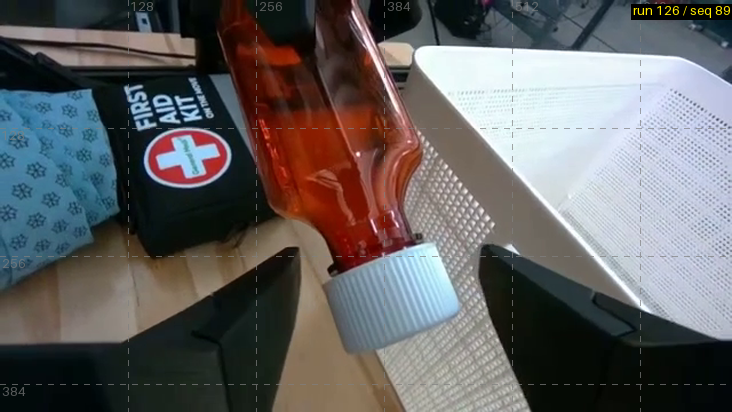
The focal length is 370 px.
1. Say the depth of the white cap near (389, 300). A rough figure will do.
8cm.
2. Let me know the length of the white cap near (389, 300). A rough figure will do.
3cm.
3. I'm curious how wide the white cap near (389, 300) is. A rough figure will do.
2cm.
